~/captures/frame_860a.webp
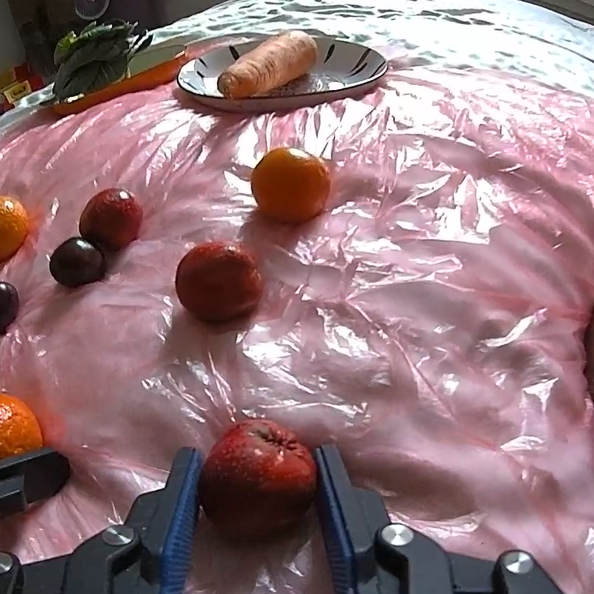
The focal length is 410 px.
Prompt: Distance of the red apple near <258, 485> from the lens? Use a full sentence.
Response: The depth of the red apple near <258, 485> is 10.0 centimeters.

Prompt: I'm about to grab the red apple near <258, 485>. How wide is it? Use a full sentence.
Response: To grasp the red apple near <258, 485>, the gripper must open about 3.4 centimeters.

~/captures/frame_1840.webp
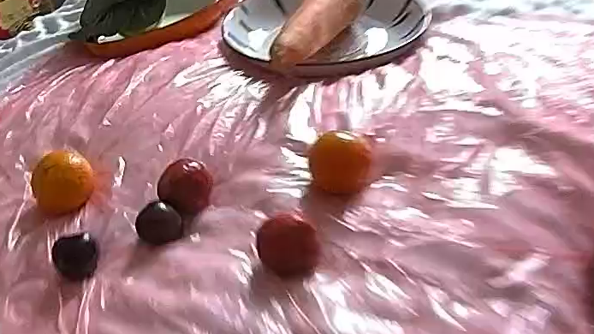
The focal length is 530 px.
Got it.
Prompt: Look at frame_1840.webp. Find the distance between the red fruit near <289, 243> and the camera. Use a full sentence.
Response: Measured from the camera, the red fruit near <289, 243> is 26.2 centimeters away.

